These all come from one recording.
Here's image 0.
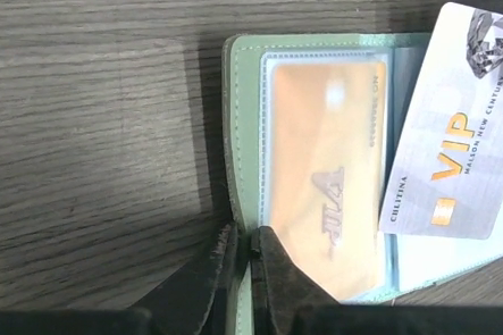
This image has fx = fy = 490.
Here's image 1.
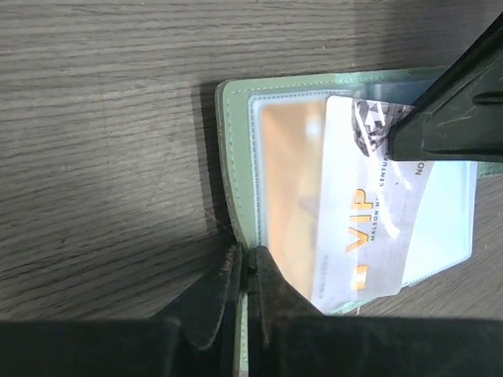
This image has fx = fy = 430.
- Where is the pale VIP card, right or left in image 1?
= right
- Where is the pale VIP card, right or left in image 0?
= right
